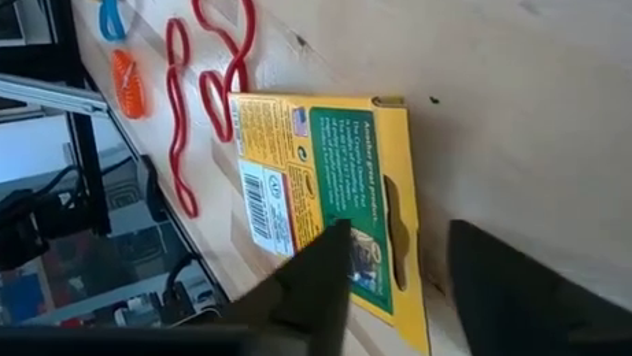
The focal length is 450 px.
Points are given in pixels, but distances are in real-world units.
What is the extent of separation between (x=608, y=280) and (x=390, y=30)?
0.077m

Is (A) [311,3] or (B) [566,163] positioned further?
(A) [311,3]

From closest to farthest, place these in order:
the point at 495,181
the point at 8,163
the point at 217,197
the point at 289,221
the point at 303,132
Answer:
the point at 495,181 → the point at 303,132 → the point at 289,221 → the point at 217,197 → the point at 8,163

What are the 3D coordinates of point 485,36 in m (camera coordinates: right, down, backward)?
(0.037, -0.031, -0.092)

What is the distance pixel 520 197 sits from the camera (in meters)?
0.096

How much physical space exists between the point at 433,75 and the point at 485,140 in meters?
0.021

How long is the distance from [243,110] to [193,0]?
6.7cm

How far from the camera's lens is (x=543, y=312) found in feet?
0.198

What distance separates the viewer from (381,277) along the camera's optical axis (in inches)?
5.20

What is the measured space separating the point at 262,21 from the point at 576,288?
0.449ft

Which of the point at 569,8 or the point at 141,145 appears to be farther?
the point at 141,145

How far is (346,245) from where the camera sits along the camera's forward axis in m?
0.092

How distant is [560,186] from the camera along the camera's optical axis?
0.287 ft

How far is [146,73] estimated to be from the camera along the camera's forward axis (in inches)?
11.76

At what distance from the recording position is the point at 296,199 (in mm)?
162

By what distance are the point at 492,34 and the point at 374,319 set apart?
0.106 m

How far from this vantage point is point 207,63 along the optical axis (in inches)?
8.45

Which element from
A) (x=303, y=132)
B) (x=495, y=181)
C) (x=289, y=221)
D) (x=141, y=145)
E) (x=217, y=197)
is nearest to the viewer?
(x=495, y=181)

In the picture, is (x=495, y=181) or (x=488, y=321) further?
(x=495, y=181)

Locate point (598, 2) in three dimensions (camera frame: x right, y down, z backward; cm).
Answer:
(4.9, -3.1, -7.2)

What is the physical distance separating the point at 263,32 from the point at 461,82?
0.089 meters

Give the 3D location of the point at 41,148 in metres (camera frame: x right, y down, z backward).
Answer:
(-1.949, -0.215, -3.359)

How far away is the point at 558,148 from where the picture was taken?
85 millimetres
